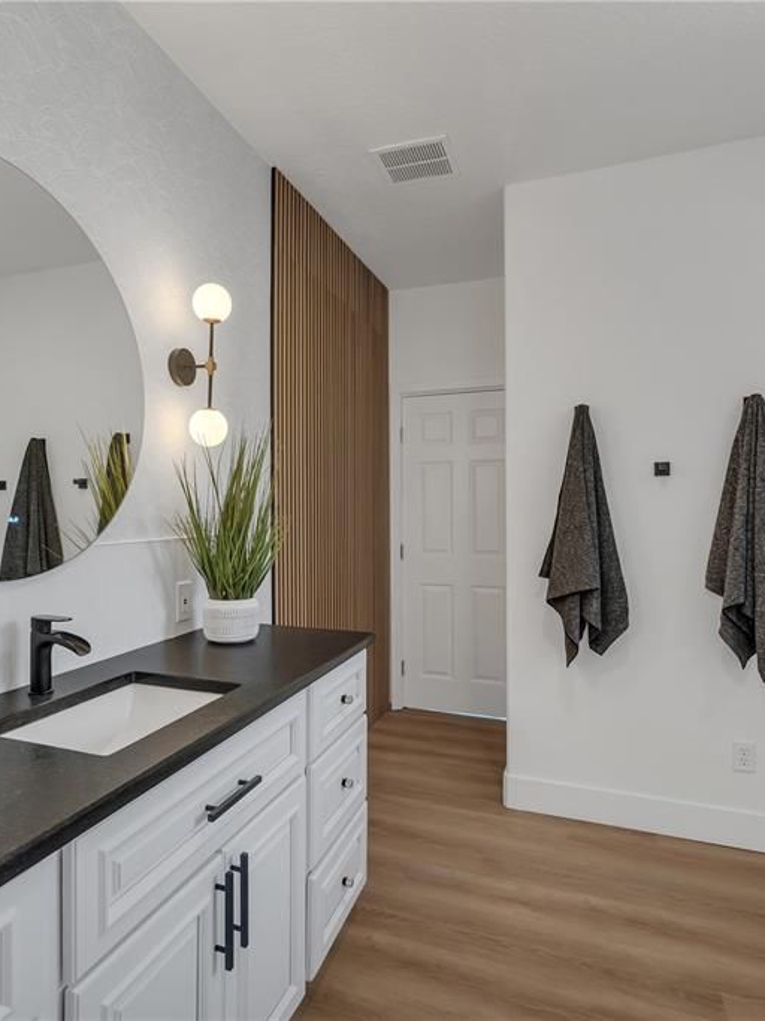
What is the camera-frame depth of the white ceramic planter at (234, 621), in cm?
204.3
